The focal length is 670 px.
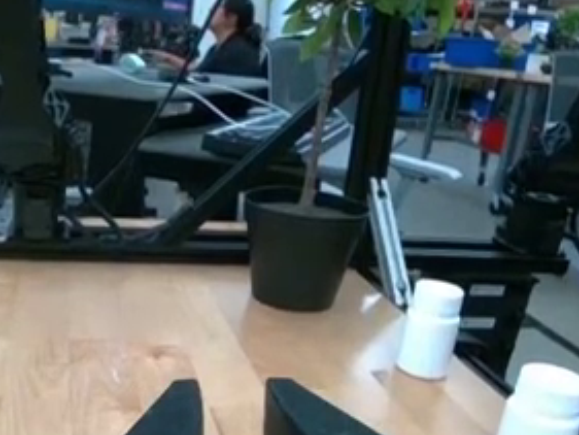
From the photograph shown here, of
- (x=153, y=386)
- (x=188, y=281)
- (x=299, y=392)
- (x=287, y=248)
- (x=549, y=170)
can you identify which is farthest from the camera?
(x=549, y=170)

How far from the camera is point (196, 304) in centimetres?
63.4

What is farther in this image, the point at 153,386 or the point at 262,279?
the point at 262,279

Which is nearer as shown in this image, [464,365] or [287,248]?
[464,365]

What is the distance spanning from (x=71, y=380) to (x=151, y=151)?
2.239 feet

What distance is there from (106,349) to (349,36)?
1.191 ft

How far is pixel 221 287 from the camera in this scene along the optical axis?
0.688 metres

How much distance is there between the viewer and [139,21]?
1.535 metres

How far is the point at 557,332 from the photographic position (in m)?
2.791

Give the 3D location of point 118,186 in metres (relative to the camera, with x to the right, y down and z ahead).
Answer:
(-0.301, -0.055, 1.147)

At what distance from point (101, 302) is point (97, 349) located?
0.319 feet

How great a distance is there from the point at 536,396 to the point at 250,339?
0.804 feet

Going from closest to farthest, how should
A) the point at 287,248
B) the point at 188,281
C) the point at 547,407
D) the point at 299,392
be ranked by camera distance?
the point at 299,392 < the point at 547,407 < the point at 287,248 < the point at 188,281

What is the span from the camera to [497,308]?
33.52 inches

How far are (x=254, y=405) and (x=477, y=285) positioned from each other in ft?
1.488

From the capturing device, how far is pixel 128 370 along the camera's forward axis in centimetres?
48.9

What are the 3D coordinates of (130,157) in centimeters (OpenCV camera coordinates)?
(-26.9, -10.1, 110.9)

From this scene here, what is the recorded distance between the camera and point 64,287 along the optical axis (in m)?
0.626

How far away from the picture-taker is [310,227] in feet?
2.062

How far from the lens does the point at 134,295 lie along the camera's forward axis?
2.081ft

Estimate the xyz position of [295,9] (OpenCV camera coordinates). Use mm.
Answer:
(1, -192, 654)

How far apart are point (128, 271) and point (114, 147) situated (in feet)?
1.725

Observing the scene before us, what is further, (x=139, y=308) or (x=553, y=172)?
(x=553, y=172)
